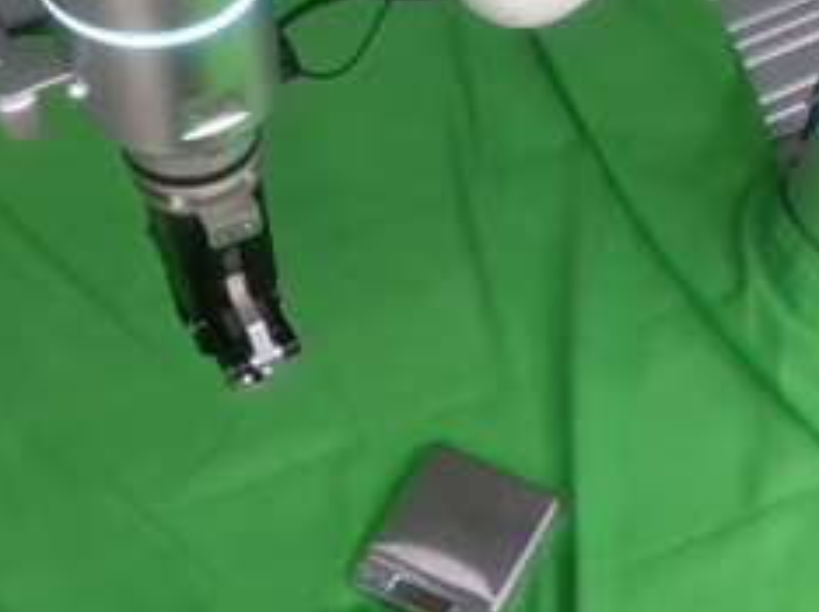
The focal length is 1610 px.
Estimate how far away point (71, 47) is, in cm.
70.1
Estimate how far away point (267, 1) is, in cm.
71.9
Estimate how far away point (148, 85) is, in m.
0.70
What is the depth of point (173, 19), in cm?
66.9
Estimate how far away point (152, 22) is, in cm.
66.8
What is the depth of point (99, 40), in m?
0.69
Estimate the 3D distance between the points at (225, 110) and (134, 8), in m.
0.07
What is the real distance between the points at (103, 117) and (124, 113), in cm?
1.6
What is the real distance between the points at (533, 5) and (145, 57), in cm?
17.1
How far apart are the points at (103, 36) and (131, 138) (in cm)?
5.4
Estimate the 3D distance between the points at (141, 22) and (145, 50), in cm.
1.9
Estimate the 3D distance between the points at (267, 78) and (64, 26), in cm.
9.2
